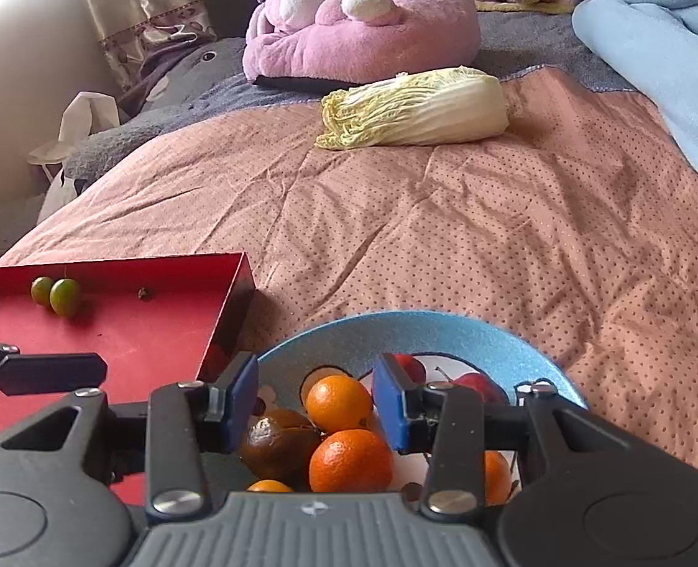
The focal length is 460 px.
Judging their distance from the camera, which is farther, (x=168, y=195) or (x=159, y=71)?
(x=159, y=71)

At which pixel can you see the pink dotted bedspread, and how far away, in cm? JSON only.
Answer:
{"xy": [471, 213], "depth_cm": 36.4}

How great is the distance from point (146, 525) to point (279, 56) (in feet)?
2.15

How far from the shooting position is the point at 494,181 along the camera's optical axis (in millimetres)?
376

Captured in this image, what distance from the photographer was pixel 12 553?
0.04 metres

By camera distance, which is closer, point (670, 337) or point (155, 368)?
point (670, 337)

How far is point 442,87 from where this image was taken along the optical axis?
16.55 inches

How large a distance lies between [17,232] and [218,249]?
92.2 centimetres

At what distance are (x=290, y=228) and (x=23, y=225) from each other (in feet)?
3.19

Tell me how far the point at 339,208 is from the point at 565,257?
0.637 ft

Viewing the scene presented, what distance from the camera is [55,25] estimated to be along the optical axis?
1.14 m

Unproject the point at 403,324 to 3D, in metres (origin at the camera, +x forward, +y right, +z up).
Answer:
(0.271, 0.032, -0.024)

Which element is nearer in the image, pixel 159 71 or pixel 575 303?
pixel 575 303

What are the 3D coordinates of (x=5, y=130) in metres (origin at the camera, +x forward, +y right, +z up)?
(1.074, -1.043, 0.454)

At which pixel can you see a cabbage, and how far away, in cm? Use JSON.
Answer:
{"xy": [417, 107], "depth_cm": 43.4}

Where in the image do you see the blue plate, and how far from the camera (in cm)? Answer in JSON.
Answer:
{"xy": [449, 327], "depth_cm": 26.2}

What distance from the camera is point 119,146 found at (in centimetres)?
86.4

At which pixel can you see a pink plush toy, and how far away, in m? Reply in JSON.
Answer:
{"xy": [360, 29], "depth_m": 0.518}

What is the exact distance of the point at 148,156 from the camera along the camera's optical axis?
54.5 centimetres

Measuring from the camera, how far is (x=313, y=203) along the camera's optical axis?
0.42 metres

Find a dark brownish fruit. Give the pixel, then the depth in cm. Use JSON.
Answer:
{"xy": [276, 442], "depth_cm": 21.3}

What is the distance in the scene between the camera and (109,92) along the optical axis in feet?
4.58
